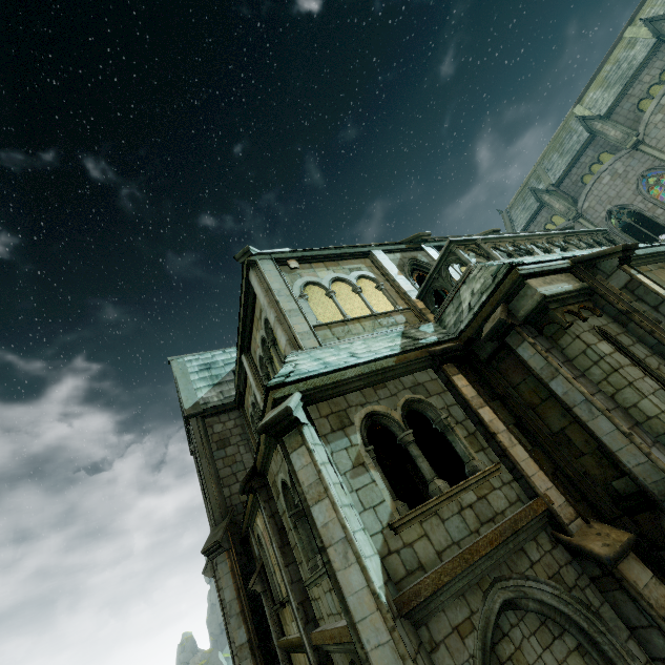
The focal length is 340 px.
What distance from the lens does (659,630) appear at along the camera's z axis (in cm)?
475

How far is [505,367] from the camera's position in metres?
7.62

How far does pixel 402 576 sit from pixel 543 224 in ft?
129

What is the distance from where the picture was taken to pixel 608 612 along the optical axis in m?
5.18

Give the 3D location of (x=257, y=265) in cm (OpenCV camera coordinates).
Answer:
(-230, -208, 1030)

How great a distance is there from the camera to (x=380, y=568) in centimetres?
470

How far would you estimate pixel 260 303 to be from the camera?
11106 mm

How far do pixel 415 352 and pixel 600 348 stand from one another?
336 centimetres

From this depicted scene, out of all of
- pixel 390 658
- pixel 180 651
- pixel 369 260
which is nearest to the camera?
pixel 390 658

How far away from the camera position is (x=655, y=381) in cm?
587

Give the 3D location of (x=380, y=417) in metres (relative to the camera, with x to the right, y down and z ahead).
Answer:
(0.95, 1.68, 6.68)

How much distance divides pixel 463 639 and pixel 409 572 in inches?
38.3

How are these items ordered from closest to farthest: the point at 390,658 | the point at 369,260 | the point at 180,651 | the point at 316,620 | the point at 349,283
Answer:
1. the point at 390,658
2. the point at 316,620
3. the point at 349,283
4. the point at 369,260
5. the point at 180,651

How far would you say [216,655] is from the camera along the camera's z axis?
63961 millimetres

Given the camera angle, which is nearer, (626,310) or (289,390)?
(289,390)

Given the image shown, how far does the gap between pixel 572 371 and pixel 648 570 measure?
3172mm

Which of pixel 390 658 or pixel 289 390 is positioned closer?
pixel 390 658

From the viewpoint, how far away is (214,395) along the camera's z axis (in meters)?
17.3

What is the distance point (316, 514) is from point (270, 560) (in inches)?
257

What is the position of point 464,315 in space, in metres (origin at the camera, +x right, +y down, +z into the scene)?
(3.25, -0.42, 8.28)

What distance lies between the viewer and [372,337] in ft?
29.6

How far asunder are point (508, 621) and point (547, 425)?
360 centimetres
